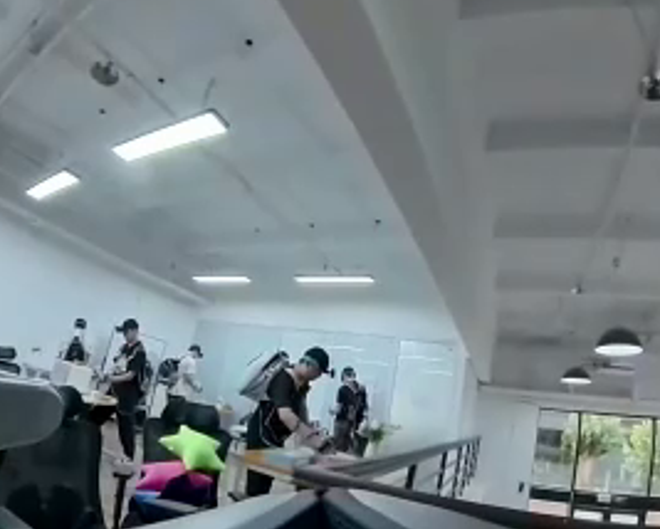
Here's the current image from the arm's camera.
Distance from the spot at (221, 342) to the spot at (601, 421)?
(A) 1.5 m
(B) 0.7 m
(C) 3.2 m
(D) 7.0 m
D
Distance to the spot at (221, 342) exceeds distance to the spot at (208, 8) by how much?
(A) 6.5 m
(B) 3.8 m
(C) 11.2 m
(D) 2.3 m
B
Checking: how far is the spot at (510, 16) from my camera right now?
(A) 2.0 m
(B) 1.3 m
A
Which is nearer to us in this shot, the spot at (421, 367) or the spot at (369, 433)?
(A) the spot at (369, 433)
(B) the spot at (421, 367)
A
